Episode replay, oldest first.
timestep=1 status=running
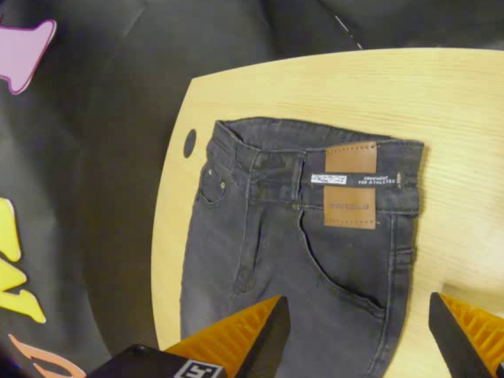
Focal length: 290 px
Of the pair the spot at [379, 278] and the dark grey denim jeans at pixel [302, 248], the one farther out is the dark grey denim jeans at pixel [302, 248].
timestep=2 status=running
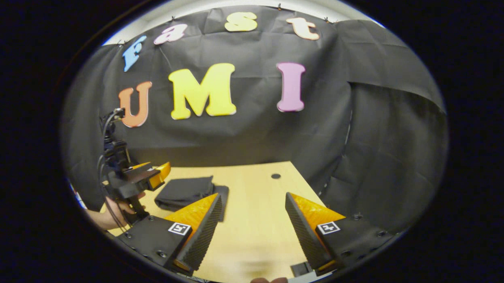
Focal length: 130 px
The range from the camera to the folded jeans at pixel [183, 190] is 0.507 m.
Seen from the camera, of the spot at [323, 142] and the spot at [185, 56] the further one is the spot at [323, 142].
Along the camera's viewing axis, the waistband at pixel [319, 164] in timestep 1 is 0.216 m out.
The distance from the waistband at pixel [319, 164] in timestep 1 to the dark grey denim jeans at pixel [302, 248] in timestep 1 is 0.077 m.
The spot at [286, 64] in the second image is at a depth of 0.586 m.
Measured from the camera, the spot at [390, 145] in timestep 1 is 0.165 m away.
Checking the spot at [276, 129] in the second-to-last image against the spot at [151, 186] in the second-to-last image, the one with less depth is the spot at [276, 129] in the second-to-last image.
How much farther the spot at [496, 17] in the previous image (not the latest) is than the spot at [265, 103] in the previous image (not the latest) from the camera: 0.134 m.
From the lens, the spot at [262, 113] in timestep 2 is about 0.655 m away.
